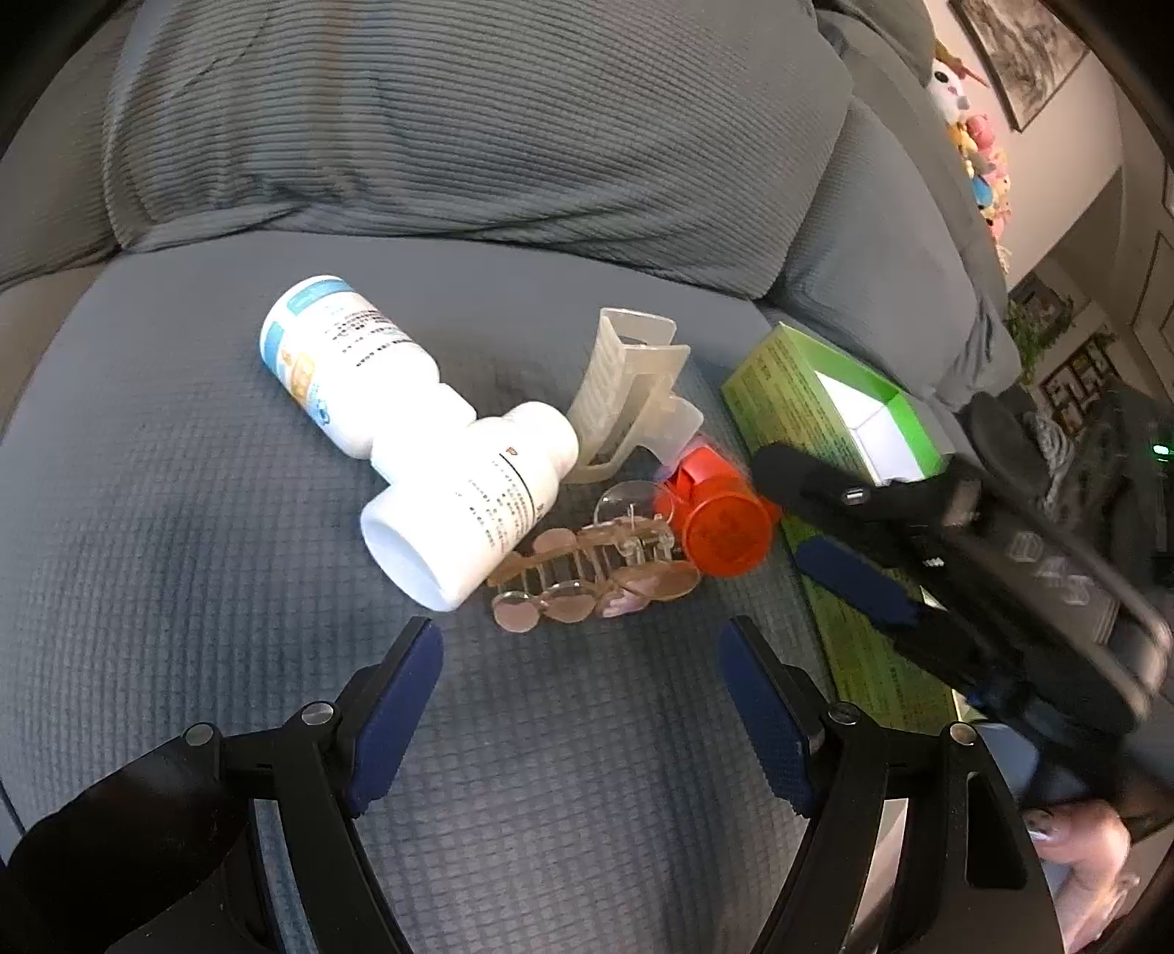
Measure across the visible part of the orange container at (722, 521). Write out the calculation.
Actual size ~ 4.9 cm
Edge pixels: (672, 473), (761, 562)
Size in the image = sqrt((761 - 672)**2 + (562 - 473)**2) = 126 px
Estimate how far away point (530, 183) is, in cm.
26.8
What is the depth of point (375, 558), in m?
0.149
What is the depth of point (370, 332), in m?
0.148
